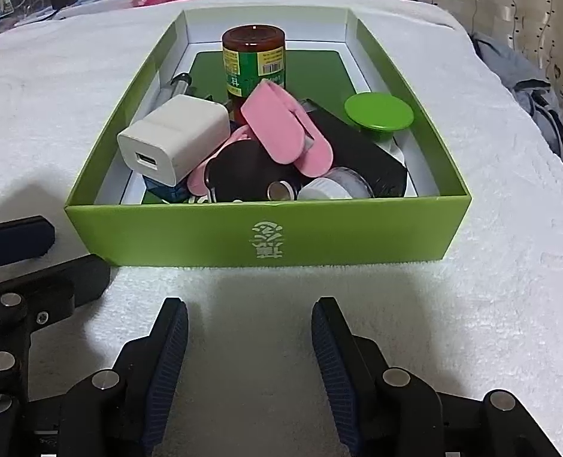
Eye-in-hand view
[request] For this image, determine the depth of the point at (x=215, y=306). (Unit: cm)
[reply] 13 centimeters
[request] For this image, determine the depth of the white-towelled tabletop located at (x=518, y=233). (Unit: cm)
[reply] 15 centimeters
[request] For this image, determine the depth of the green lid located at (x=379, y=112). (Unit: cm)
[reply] 16 centimeters
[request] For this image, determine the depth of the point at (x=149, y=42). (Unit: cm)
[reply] 31 centimeters
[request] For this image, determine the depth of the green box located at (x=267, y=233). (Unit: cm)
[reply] 12 centimeters
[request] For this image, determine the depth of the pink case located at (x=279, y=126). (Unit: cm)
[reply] 14 centimeters
